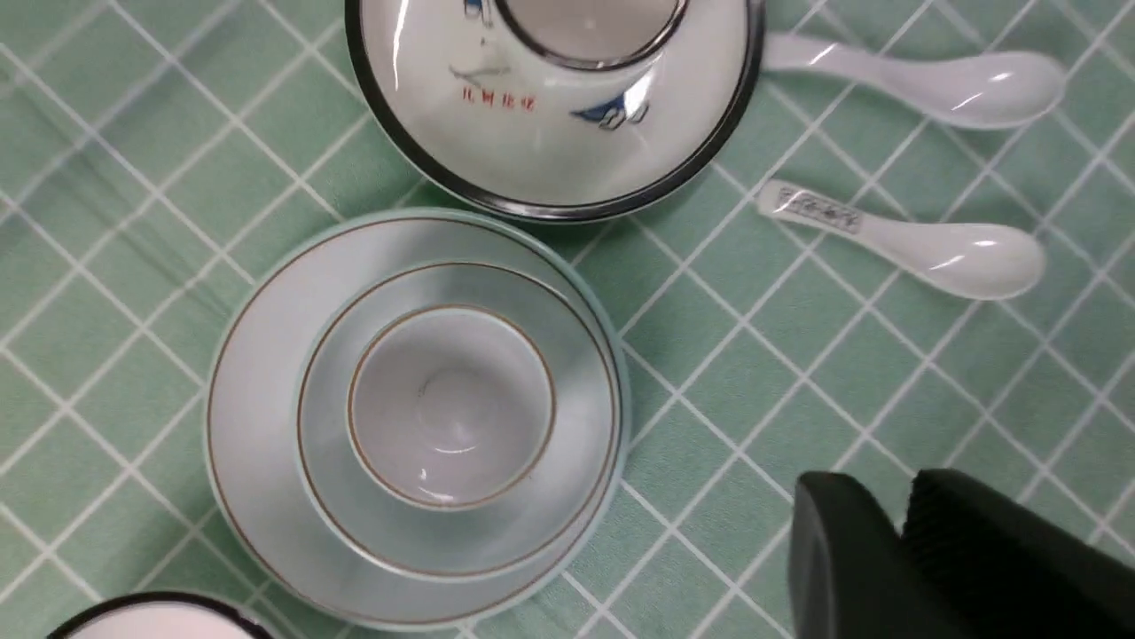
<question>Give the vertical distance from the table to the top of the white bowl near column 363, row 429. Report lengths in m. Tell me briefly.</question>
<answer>Its top is 0.091 meters up.</answer>
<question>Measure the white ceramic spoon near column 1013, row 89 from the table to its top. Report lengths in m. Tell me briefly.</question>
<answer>Its top is 0.023 meters up.</answer>
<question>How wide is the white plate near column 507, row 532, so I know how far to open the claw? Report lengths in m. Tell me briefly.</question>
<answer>0.124 meters or so.</answer>
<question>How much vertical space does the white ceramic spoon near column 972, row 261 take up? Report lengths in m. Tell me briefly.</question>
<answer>It stands 0.027 meters high.</answer>
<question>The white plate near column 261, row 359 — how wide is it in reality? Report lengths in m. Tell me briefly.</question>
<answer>Probably around 0.177 meters.</answer>
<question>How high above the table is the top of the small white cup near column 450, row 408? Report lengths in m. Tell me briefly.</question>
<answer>It reaches 0.088 meters.</answer>
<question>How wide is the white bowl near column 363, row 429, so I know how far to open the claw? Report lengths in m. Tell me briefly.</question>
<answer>0.124 meters or so.</answer>
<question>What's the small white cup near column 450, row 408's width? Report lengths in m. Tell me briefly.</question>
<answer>0.070 meters wide.</answer>
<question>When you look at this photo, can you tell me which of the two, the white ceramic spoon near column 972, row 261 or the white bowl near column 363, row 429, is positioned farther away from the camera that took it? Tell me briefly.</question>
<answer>That would be the white ceramic spoon.</answer>
